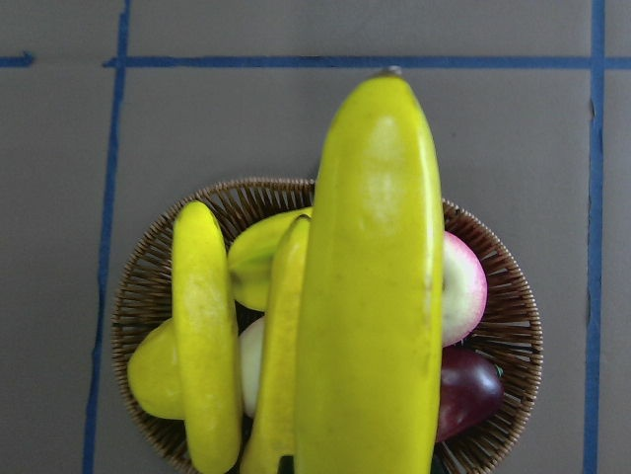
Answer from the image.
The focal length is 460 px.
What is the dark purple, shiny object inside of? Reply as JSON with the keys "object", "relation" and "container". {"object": "dark purple shiny object", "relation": "in", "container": "woven basket"}
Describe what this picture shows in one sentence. A brown wicker basket of fruit and vegetables, including bananas, sits on a grey surface marked with strips of tape, with a large yellow banana close to the camera.
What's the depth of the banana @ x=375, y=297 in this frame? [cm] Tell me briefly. It's roughly 12.8 cm from the lens.
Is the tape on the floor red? No, it's blue.
